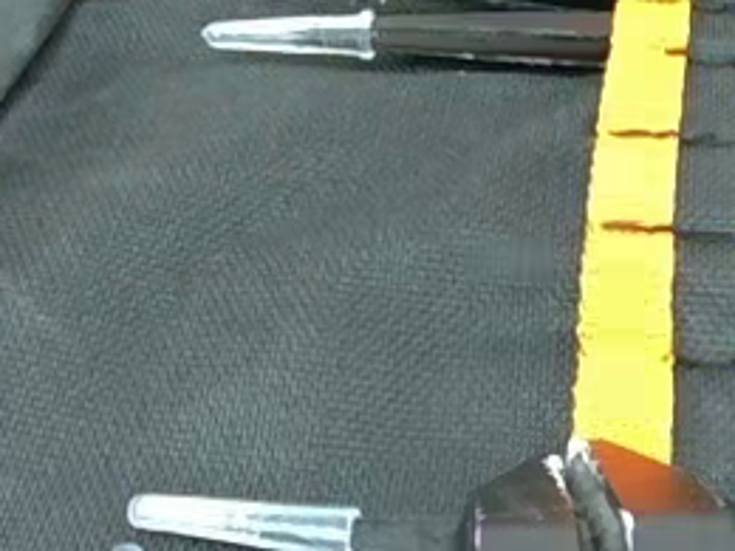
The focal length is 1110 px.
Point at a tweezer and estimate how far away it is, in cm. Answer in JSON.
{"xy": [561, 38], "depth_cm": 15.1}
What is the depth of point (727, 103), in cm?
14.4
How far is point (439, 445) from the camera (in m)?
0.12
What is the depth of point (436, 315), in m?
0.13
